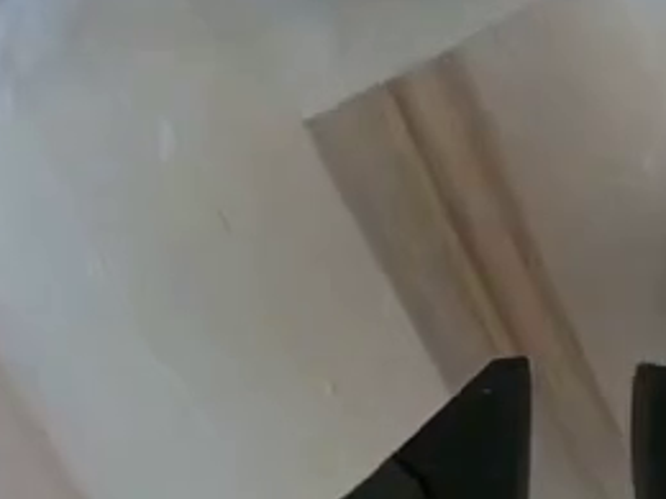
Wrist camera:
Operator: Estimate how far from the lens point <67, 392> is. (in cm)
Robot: approx. 12.6 cm
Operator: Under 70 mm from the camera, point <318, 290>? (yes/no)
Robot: no
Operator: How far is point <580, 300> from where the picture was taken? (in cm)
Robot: approx. 11.1 cm
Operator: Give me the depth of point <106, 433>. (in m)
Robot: approx. 0.127 m
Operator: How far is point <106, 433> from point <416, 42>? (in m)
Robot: approx. 0.071 m
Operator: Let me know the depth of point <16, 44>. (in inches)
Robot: approx. 4.6 in
